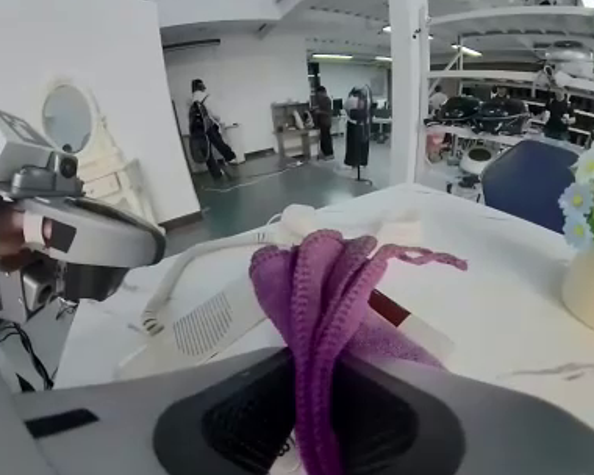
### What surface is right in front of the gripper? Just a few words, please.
A white tabletop

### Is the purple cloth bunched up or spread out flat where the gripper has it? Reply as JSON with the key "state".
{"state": "bunched up"}

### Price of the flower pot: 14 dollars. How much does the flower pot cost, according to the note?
The note says the flower pot costs 14 dollars.

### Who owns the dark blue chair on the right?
The photo can't show who owns the chair.

### I'd like the distance from the camera to the purple cloth near (x=321, y=289).
0.1 m

